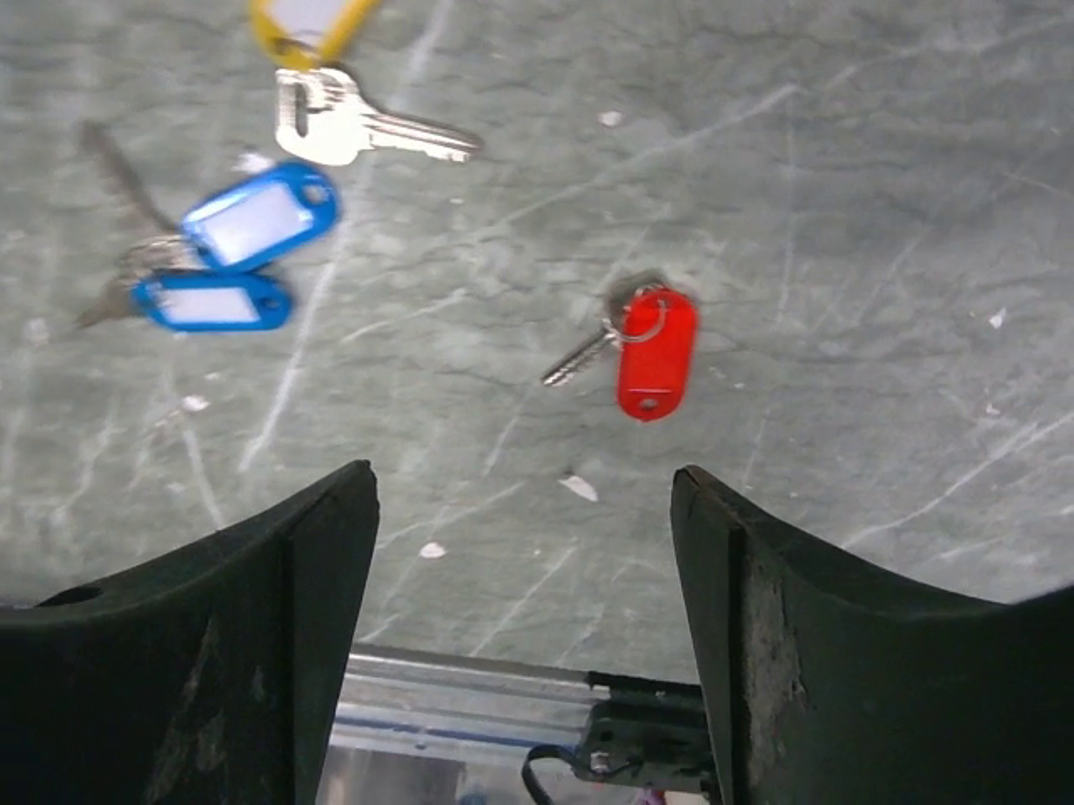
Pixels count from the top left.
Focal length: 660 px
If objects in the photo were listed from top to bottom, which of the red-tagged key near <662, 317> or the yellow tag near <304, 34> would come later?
The red-tagged key.
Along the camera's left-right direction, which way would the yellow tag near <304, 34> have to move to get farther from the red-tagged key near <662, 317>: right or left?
Left.
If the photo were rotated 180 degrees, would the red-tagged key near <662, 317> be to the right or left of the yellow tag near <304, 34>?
Left.
